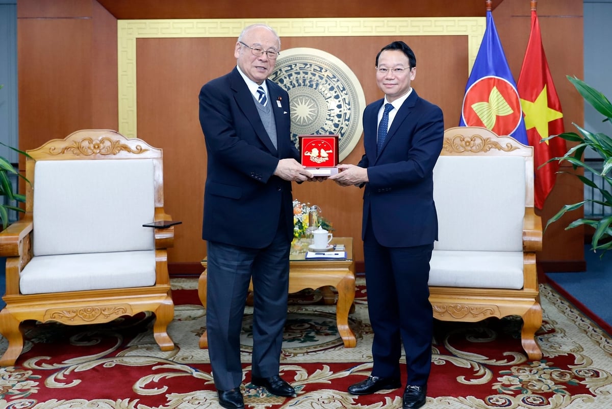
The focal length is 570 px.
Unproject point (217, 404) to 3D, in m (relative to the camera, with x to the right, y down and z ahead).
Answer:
(-0.36, 0.80, 2.30)

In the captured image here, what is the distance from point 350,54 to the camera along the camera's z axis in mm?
4715

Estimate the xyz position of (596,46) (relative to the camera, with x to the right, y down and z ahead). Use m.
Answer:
(3.31, -1.80, 6.51)

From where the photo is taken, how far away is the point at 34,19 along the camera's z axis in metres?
4.55

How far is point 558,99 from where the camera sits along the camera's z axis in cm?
436

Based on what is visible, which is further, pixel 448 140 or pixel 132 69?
pixel 132 69

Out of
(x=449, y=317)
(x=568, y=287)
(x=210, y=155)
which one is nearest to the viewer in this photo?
(x=210, y=155)

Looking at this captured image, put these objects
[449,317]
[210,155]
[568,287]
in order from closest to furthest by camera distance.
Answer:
[210,155] → [449,317] → [568,287]

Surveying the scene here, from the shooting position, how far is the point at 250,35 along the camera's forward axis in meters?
2.16

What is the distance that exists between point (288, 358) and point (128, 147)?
160 centimetres

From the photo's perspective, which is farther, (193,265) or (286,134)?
(193,265)

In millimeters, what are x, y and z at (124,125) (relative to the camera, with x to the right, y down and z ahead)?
(-1510, -652, 4750)

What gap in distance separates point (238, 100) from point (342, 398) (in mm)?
1267

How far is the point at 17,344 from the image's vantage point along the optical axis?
9.33 ft

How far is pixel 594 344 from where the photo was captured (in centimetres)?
298

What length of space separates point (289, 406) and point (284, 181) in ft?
2.95

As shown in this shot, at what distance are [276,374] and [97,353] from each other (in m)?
1.08

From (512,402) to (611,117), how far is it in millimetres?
1666

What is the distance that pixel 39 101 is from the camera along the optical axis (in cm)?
459

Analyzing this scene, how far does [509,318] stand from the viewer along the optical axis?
3.51 meters

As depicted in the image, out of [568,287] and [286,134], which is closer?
[286,134]

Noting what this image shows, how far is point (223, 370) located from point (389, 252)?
2.70ft

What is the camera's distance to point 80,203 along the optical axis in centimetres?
333
